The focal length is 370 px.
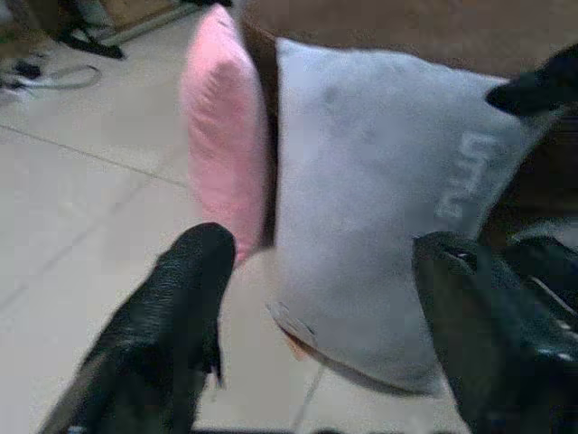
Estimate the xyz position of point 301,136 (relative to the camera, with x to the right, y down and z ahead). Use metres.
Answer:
(0.007, -0.081, 0.379)

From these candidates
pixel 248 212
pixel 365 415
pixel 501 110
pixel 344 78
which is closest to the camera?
pixel 501 110

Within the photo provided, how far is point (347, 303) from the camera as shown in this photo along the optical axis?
0.414 m

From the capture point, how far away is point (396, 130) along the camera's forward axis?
311 millimetres

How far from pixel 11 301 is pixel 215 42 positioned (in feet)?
1.974

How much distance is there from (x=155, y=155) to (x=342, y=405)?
2.405 feet

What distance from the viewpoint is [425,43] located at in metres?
0.364

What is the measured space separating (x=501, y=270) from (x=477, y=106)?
0.257m

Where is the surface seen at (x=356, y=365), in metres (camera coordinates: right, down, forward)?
(0.080, 0.195, 0.479)

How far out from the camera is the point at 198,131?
52.4cm

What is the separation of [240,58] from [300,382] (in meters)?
0.451

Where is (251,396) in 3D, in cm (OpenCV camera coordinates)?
(-6.2, 25.8, 52.4)

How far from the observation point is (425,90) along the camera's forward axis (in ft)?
0.992

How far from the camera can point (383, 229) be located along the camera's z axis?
13.60 inches

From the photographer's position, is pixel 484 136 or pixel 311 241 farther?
pixel 311 241

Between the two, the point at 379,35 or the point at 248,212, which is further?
the point at 248,212

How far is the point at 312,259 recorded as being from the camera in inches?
16.30

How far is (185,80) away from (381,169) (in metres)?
0.328

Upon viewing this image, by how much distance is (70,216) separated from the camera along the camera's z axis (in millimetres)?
821

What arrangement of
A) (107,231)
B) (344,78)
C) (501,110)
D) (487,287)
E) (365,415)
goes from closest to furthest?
(487,287) → (501,110) → (344,78) → (365,415) → (107,231)

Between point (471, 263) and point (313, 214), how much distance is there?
316 mm

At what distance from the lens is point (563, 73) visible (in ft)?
0.807
